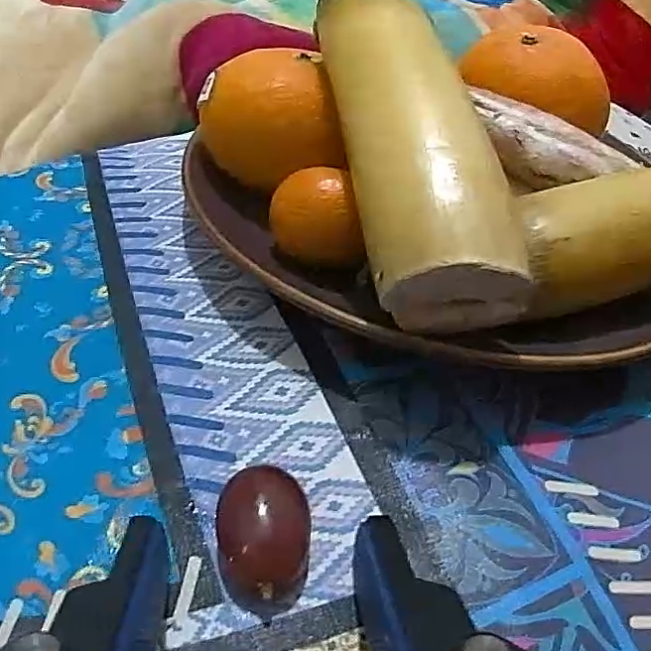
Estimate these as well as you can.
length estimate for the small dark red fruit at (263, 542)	31 millimeters
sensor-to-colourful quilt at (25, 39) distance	396 millimeters
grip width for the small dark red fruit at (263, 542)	18 millimeters
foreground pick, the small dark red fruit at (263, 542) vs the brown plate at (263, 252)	The small dark red fruit
